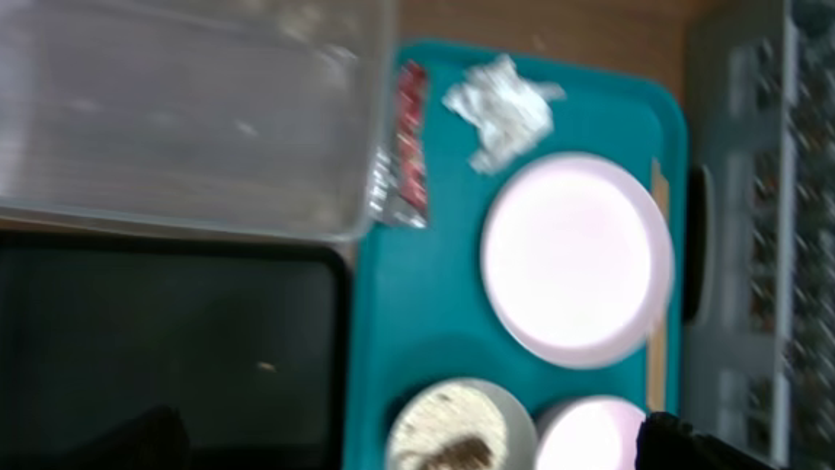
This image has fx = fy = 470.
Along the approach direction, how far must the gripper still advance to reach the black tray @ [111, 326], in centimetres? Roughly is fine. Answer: 23
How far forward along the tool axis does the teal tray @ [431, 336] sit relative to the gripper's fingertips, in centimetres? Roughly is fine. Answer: 27
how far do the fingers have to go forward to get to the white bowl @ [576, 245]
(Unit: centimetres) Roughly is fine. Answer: 33
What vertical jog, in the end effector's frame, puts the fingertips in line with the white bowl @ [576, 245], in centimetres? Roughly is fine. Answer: 10 down
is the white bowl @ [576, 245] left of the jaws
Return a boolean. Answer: false
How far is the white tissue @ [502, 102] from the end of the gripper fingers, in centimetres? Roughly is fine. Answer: 36
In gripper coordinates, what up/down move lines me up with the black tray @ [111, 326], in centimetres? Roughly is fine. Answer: 13 down
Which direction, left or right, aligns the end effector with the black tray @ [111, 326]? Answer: left
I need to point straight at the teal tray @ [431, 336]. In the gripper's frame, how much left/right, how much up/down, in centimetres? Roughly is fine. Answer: 1 right and 16 down
